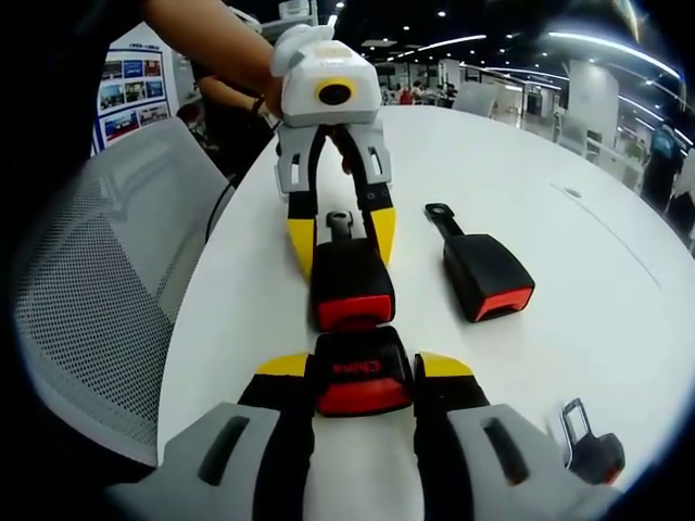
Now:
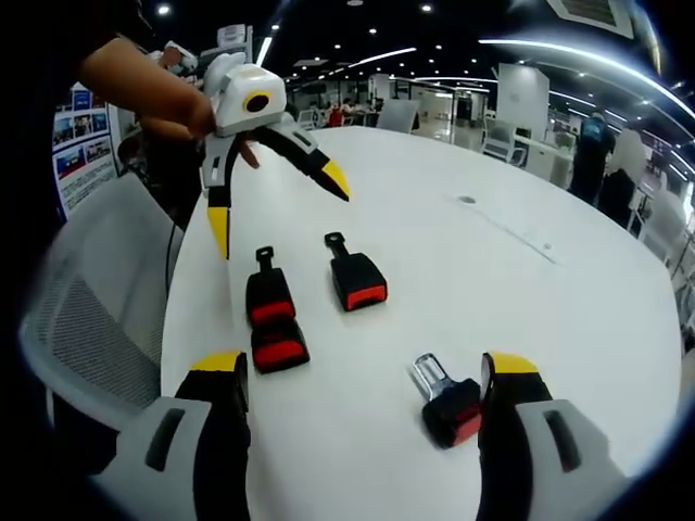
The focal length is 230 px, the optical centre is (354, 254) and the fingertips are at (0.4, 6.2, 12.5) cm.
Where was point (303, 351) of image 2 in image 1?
[404, 394]
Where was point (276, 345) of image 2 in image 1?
[361, 384]
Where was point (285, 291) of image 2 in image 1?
[380, 279]
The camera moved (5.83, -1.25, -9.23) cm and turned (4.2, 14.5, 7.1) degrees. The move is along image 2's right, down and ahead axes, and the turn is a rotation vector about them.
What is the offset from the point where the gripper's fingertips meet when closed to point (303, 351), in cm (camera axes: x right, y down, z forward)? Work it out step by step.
In image 1: (404, 394)
Lens distortion: too large to triangulate
Depth by eye ≈ 18.8 cm
Right of the camera ≈ -4.5 cm
Down from the camera ≈ 8.6 cm
Offset = (right, down, depth) - fingertips = (-4.5, 8.6, 18.8) - (0.4, 6.2, 12.5) = (-4.9, 2.4, 6.3) cm
Is that point where the fingertips would close? no
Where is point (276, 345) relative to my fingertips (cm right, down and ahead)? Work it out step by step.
In image 1: (361, 384)
Lens distortion: noticeable, but triangulation still works here
With the camera's turn undone = (361, 384) rotated by (-4.2, -14.5, -7.1) degrees = (319, 411)
Disparity in y = 411 - 345 = 66 px
Pixels from centre = 411 - 254 = 157 px
Depth = (focal length * move down - pixels from centre * move ahead) / disparity = (230 * (-1.25) - 157 * (-9.23)) / 66 = (-287.5 - (-1449.11)) / 66 = 1161.61 / 66 = 17.6 cm
Right of the camera ≈ -6.6 cm
Down from the camera ≈ 7.7 cm
Offset = (right, down, depth) - fingertips = (-6.6, 7.7, 17.6) - (0.4, 6.2, 12.5) = (-7.0, 1.5, 5.1) cm
Is that point where the fingertips would close? no
